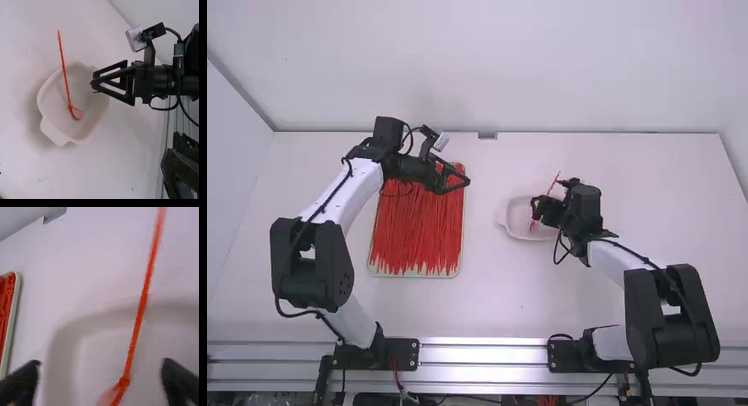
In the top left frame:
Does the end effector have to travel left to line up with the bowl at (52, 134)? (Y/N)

Y.

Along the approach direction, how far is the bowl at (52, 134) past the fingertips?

6.5 inches.

